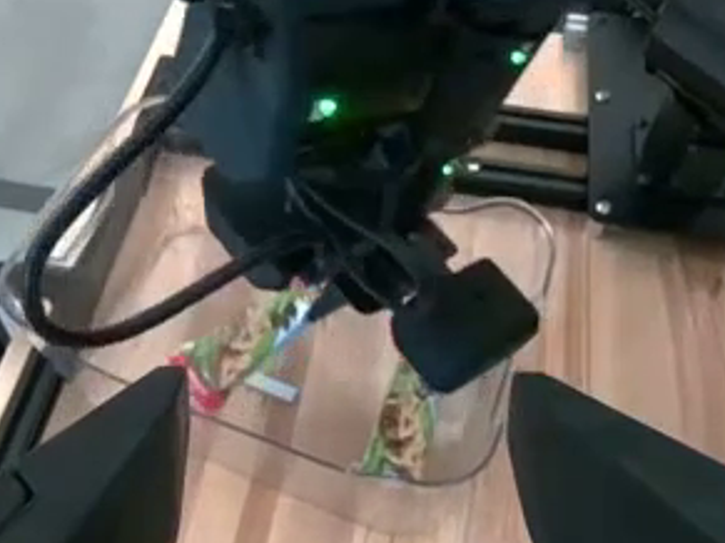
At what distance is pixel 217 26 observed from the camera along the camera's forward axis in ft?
0.81

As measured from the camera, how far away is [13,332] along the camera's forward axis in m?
0.49

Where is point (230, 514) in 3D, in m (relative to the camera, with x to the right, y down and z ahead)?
(-0.073, 0.133, 0.436)

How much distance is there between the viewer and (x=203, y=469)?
44.9 centimetres

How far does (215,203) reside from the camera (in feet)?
1.04

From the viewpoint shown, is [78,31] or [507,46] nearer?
[507,46]

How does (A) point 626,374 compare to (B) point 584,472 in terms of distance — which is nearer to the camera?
(B) point 584,472

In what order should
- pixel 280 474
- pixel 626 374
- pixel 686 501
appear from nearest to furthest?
pixel 686 501
pixel 280 474
pixel 626 374

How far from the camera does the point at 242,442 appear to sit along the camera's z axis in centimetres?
46.1

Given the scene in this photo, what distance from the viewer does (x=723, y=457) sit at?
47.4 cm

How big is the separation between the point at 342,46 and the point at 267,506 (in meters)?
0.28

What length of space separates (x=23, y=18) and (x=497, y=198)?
1.84m

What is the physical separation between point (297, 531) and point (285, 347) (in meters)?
0.11

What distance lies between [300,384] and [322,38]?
286mm

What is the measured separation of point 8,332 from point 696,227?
452mm

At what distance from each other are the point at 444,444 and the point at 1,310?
0.928 feet

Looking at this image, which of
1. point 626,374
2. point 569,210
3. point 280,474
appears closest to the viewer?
point 280,474

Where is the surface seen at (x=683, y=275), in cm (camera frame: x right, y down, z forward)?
(20.8, 0.2, 54.8)

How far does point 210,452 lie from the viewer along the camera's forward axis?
1.495ft

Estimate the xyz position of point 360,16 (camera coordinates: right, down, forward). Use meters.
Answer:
(-0.001, -0.075, 0.238)

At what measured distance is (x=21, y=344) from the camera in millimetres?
476

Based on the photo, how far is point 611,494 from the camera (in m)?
0.08

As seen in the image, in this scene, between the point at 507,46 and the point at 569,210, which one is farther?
the point at 569,210
